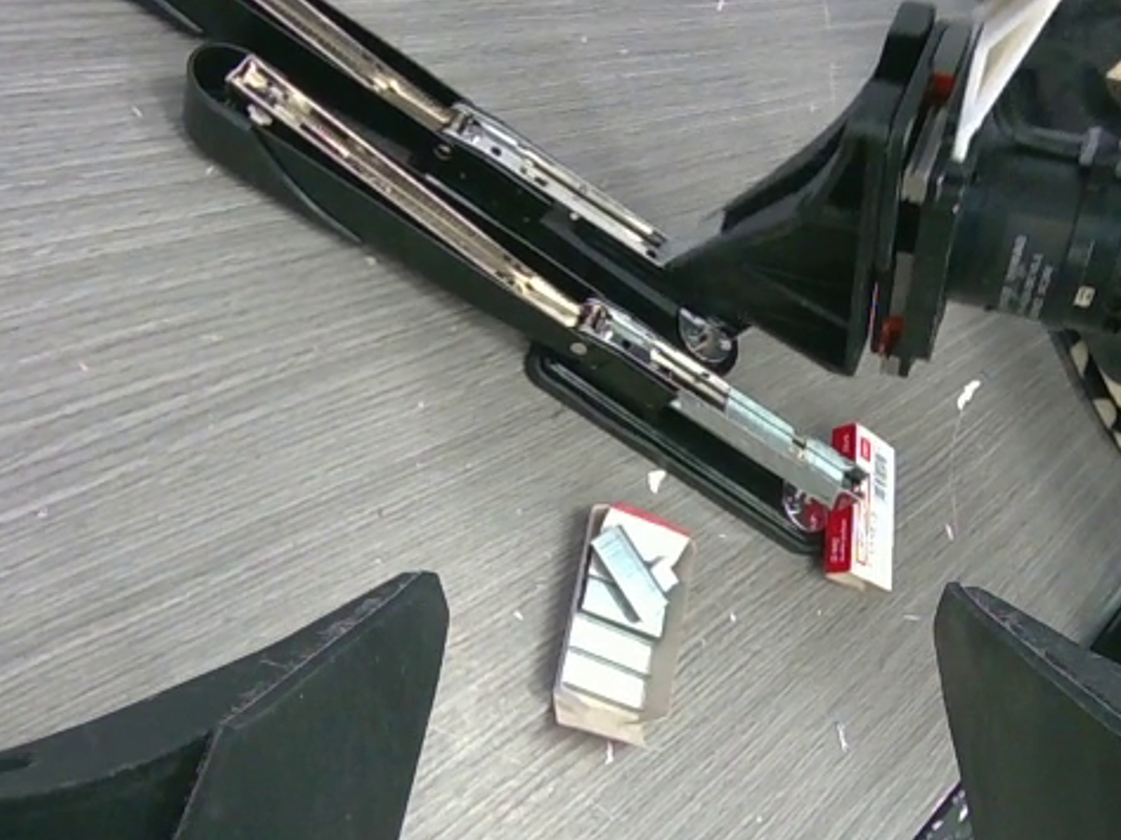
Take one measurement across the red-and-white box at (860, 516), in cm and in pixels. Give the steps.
Real size ≈ 7.2 cm
Opposite edges: (858, 584), (863, 426)
Size in pixels = √((863 - 858)² + (584 - 426)²) = 158 px
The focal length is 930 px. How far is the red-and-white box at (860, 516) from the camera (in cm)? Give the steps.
Distance = focal length × real size / size in pixels = 930 × 7.2 / 158 = 42.4 cm
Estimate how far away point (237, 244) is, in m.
0.29
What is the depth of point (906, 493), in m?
0.47
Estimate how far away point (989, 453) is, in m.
0.52
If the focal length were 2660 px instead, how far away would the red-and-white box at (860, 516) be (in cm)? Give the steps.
Distance = focal length × real size / size in pixels = 2660 × 7.2 / 158 = 121.2 cm
